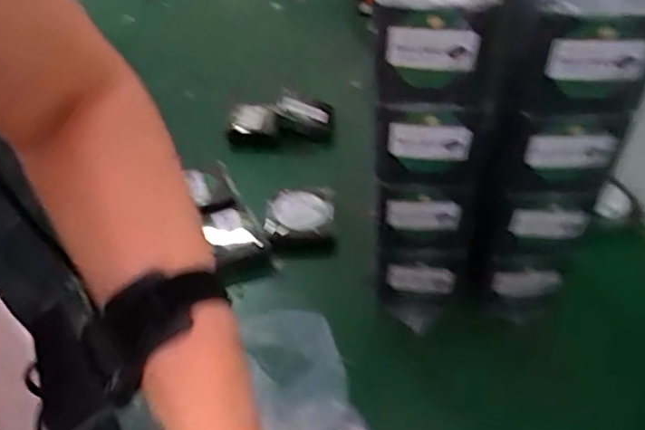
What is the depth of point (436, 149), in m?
1.097
